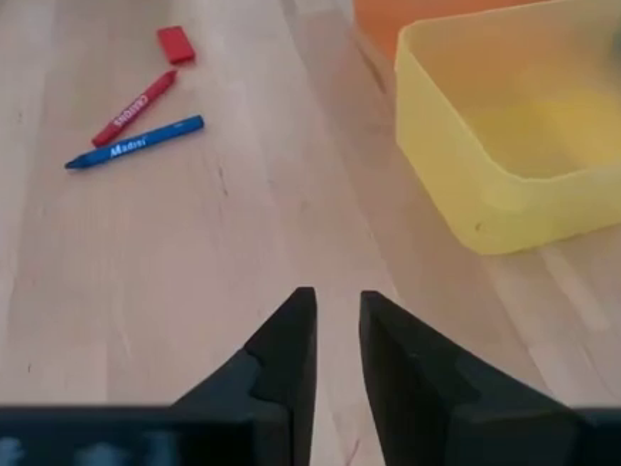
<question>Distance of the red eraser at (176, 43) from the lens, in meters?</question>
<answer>That's 0.351 m.</answer>
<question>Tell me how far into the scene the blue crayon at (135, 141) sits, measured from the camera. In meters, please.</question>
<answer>About 0.283 m.</answer>
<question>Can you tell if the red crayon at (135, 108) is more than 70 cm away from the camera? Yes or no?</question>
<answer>no</answer>
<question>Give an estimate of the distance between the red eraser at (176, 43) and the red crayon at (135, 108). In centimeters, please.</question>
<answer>Just about 8.0 cm.</answer>
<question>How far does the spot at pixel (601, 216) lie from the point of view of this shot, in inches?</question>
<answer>That's 9.4 in.</answer>
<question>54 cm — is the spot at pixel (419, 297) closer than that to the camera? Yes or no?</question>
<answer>yes</answer>
